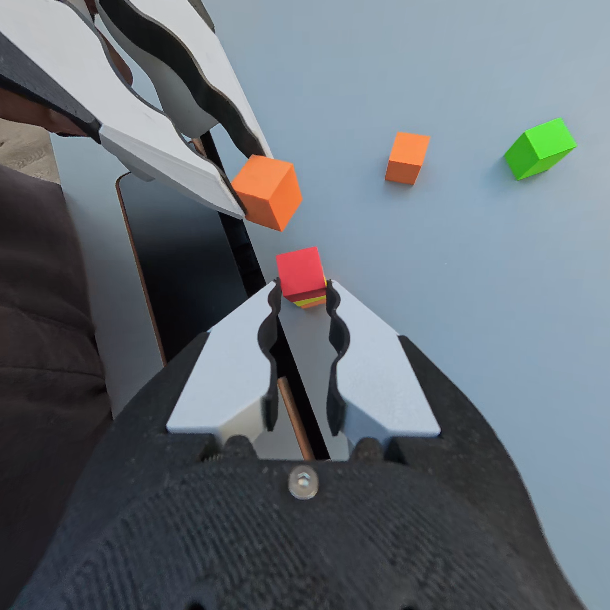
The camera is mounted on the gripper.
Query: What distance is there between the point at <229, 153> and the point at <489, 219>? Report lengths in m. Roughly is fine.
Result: around 0.24 meters
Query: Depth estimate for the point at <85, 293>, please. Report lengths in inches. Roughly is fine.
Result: around 10 inches
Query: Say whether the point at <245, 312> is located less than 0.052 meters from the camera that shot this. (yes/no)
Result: no
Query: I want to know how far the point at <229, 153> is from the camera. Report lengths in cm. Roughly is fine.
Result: around 26 centimeters
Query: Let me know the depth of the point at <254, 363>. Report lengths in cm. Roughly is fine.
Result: around 8 centimeters
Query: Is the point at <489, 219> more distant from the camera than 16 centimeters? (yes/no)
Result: yes
